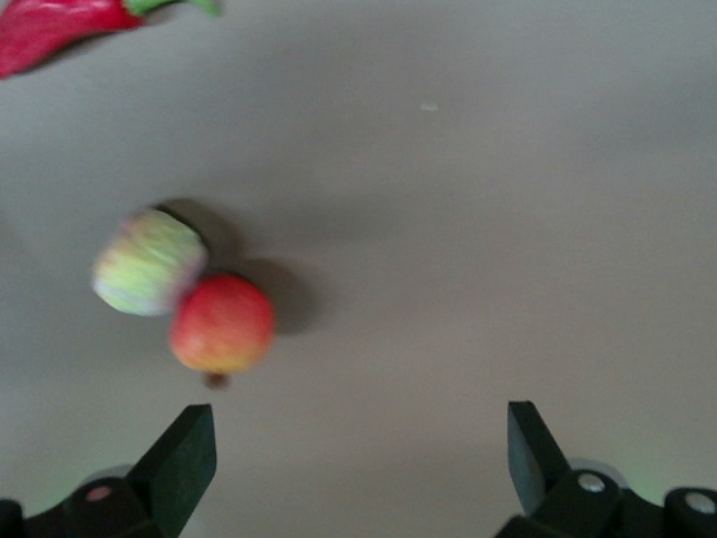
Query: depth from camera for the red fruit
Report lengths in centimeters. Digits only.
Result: 36.1
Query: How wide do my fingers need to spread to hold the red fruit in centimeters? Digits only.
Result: 7.6
